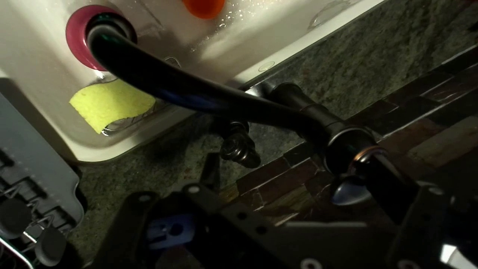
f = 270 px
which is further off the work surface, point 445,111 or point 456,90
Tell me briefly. Point 445,111 is higher.
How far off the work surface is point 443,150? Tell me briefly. It's 6.7 inches up.
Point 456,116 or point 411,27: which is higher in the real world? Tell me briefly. Point 456,116 is higher.
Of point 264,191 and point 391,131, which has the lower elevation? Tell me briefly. Point 264,191 is lower.
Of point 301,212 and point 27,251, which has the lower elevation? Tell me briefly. It's point 27,251.
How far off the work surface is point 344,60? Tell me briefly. Its height is 0.0 inches.
